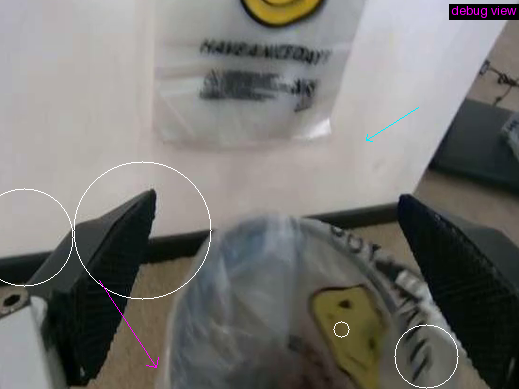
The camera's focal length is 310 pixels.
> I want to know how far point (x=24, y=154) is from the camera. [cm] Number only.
40.8
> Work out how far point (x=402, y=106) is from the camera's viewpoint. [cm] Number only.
62.8
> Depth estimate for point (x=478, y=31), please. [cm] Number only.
59.4
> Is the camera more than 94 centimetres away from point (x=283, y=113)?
No
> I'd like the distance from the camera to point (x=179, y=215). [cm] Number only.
56.3
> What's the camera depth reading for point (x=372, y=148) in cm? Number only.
66.0
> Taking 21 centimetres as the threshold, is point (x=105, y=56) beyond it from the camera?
Yes
